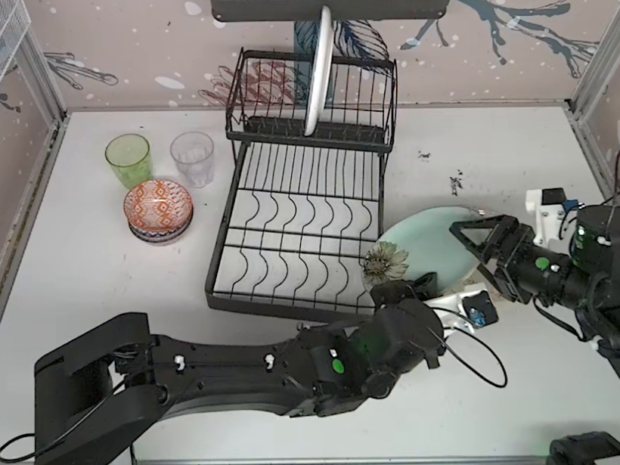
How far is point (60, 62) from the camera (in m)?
1.18
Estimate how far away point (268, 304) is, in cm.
91.2
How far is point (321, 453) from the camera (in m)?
0.79
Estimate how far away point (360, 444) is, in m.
0.81
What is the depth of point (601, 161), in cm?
119.6
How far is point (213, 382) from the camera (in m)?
0.48
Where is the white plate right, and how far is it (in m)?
(321, 67), 0.783 m
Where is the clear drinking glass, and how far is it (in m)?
(193, 153), 1.129 m
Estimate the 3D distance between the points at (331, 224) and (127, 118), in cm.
53.2
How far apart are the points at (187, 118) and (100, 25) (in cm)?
26.5
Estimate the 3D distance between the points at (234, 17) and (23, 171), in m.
0.58
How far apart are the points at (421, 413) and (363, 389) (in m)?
0.31
